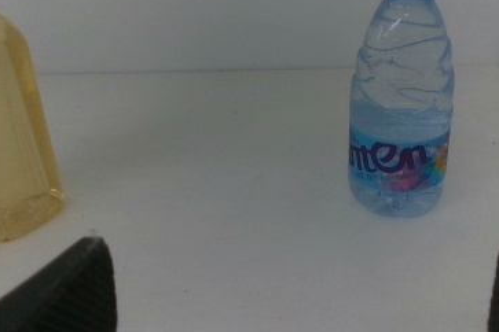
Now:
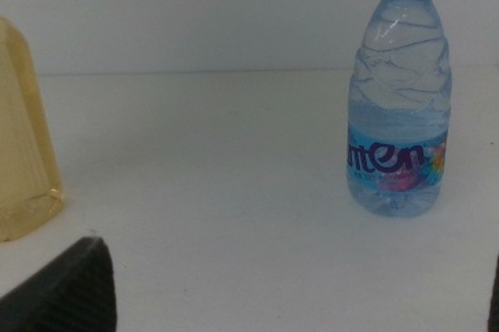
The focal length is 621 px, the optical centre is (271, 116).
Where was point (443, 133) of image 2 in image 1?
[445, 133]
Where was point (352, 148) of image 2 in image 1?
[354, 148]
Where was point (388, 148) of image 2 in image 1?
[390, 148]
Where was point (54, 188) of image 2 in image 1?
[53, 188]
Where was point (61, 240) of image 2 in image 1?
[60, 241]
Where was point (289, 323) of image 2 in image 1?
[290, 324]
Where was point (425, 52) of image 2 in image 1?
[427, 51]
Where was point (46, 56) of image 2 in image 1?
[45, 55]
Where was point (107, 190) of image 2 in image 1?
[107, 189]
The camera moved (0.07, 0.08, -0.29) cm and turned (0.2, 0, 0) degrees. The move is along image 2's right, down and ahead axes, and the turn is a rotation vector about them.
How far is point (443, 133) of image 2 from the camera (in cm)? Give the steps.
Same point in image 1: (445, 133)
Lens distortion: small
With the camera's turn undone = (445, 133) rotated by (-0.2, 0, 0) degrees = (445, 135)
Shift in x = 445 - 443 = 2 px, too small to triangulate
Depth: about 38.8 cm
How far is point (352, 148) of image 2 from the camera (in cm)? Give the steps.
Same point in image 1: (354, 148)
Lens distortion: small
With the camera's turn undone = (354, 148) rotated by (-0.2, 0, 0) degrees = (354, 150)
Shift in x = 354 - 352 = 2 px, too small to triangulate
Depth: about 40.4 cm
